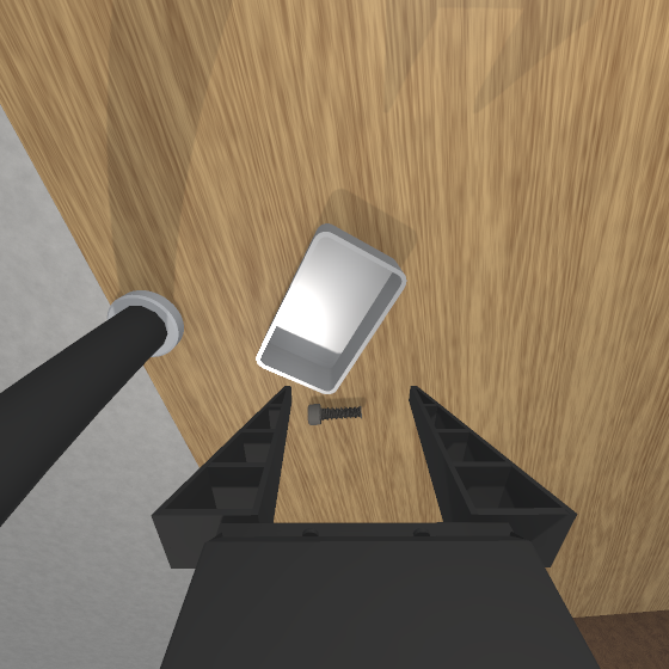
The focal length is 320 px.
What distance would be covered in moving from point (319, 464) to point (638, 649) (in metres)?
0.897

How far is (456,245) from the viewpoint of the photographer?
38.4 cm

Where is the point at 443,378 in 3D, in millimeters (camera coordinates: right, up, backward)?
(161, -64, -471)

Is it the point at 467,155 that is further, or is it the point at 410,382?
the point at 410,382

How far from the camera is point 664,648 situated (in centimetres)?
72.7

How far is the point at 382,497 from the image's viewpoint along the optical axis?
23.37 inches

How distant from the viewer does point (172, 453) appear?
1.709 m

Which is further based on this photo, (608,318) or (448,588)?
(608,318)

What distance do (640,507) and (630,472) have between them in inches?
4.40

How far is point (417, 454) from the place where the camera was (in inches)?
21.37

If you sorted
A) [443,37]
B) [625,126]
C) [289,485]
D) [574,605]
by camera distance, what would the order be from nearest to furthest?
[443,37]
[625,126]
[289,485]
[574,605]

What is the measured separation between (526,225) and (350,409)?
1.085 feet

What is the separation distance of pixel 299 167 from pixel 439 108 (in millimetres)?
153

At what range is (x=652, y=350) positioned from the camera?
449 mm

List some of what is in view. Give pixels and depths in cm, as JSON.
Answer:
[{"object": "bolt", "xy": [321, 412], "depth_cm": 47.7}, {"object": "bin", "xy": [330, 310], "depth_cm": 41.9}]

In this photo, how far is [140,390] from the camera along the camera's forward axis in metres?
1.519

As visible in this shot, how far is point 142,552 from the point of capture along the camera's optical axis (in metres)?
2.129

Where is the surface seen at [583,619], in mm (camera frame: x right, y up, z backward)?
(620, -709, -794)
